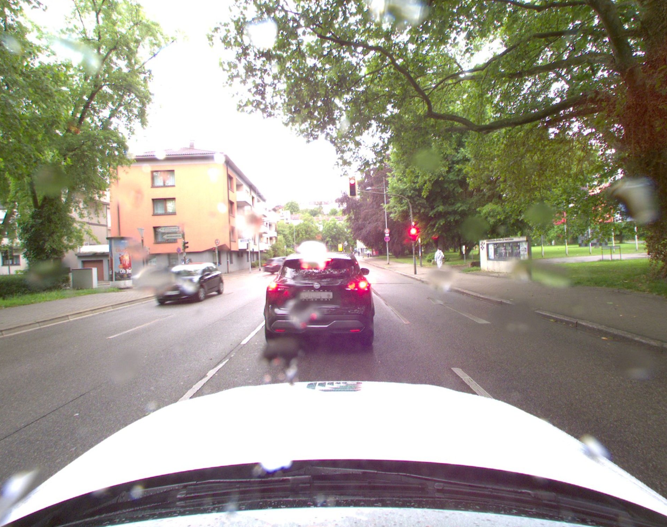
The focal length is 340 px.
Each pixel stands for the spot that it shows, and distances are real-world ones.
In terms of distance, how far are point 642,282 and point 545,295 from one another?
2.68m

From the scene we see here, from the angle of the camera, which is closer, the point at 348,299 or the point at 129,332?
the point at 348,299

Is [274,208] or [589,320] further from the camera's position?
[274,208]

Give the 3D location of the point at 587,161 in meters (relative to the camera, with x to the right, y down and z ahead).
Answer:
(14.98, -5.99, 20.10)

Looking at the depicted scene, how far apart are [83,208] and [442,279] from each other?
17.6 m

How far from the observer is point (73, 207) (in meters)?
17.3

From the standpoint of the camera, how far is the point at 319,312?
17.2 feet

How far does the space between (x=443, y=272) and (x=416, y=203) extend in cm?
1229

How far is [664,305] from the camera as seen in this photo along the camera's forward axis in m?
7.44

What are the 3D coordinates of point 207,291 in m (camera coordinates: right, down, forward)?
(-5.06, 1.11, 13.56)

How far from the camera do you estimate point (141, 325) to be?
847cm

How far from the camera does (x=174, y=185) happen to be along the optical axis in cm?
3329

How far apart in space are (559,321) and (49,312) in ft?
46.5

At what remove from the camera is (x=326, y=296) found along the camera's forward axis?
5271 millimetres

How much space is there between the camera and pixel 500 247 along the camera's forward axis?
731 inches

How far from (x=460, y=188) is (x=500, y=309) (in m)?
24.0

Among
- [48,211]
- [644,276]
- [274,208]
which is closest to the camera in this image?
[644,276]

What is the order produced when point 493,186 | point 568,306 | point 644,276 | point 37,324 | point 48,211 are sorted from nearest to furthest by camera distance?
point 568,306
point 37,324
point 644,276
point 48,211
point 493,186

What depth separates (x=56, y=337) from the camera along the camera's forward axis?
24.8 ft

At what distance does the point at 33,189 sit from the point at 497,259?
933 inches

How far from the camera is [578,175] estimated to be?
2000 centimetres

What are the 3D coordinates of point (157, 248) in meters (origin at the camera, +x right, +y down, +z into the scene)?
(-17.47, -1.46, 33.41)

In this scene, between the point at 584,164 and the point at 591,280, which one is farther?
the point at 584,164
